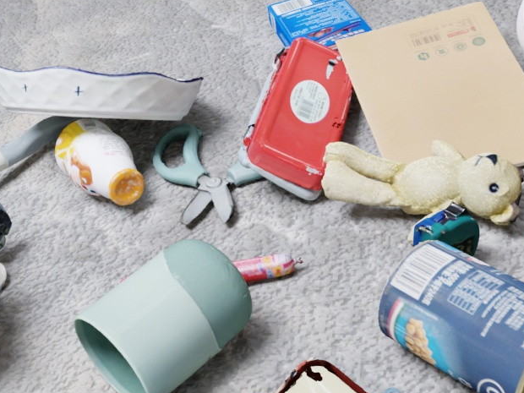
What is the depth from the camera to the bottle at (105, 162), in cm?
73.0
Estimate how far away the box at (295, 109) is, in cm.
72.3
